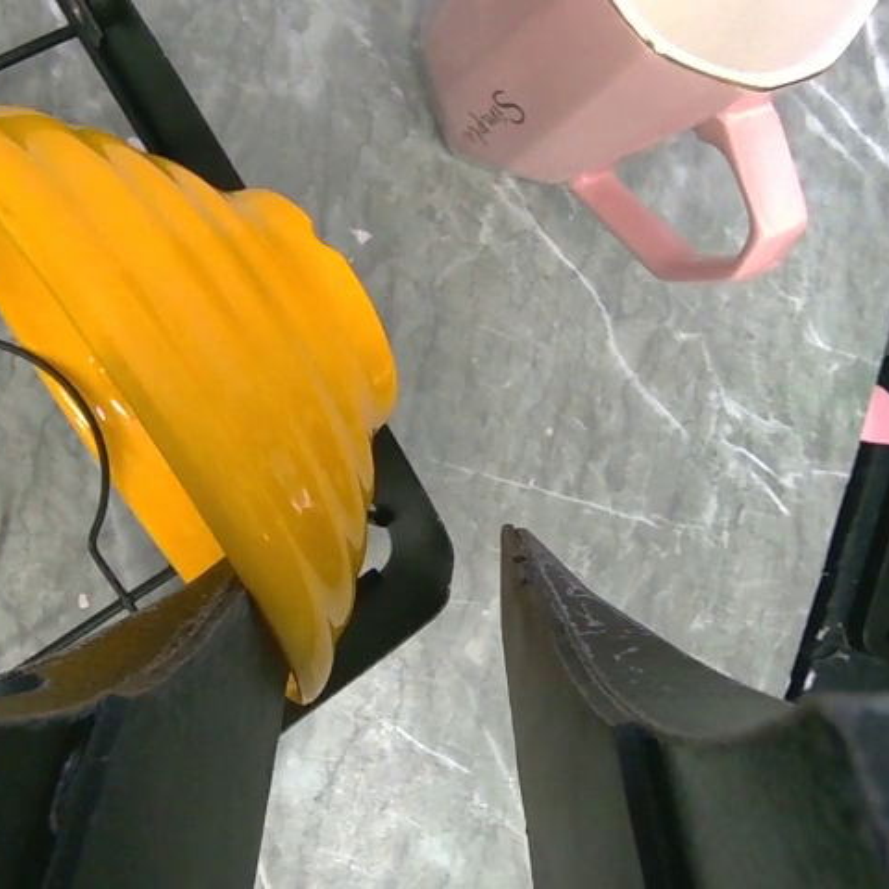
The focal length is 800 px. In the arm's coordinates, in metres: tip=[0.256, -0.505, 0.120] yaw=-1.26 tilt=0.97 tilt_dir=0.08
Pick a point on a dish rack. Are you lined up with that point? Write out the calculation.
Dish rack: at (404, 584)
Going straight down, the gripper lands at: (306, 519)
Offset right in the image ≈ 0.016 m
Offset up in the image ≈ -0.013 m
Image right, in the arm's axes = (cos(yaw), sin(yaw)) = (cos(-1.26), sin(-1.26)) = (0.306, -0.952)
Image up, in the arm's axes = (-sin(yaw), cos(yaw)) = (0.952, 0.306)
Move = offset right × image right + offset up × image up = 0.016 × (0.306, -0.952) + (-0.013) × (0.952, 0.306) = (-0.007, -0.019) m
Goal = tip + move = (0.256, -0.505) + (-0.007, -0.019) = (0.249, -0.524) m
Length of the move = √((-0.007)² + (-0.019)²) = 0.02025 m
Lined up (within 0.02 m)? 0.02025 ≥ 0.02, so no
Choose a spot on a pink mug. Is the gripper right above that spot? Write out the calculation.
Pink mug: at (569, 78)
Going straight down, the gripper lands at: (306, 519)
Offset right in the image ≈ 0.039 m
Offset up in the image ≈ 0.101 m
Image right, in the arm's axes = (cos(yaw), sin(yaw)) = (cos(-1.26), sin(-1.26)) = (0.306, -0.952)
Image up, in the arm's axes = (-sin(yaw), cos(yaw)) = (0.952, 0.306)
Move = offset right × image right + offset up × image up = 0.039 × (0.306, -0.952) + 0.101 × (0.952, 0.306) = (0.108, -0.006) m
Goal = tip + move = (0.256, -0.505) + (0.108, -0.006) = (0.364, -0.511) m
Length of the move = √(0.108² + (-0.006)²) = 0.108 m
Lined up (within 0.02 m)? 0.108 ≥ 0.02, so no
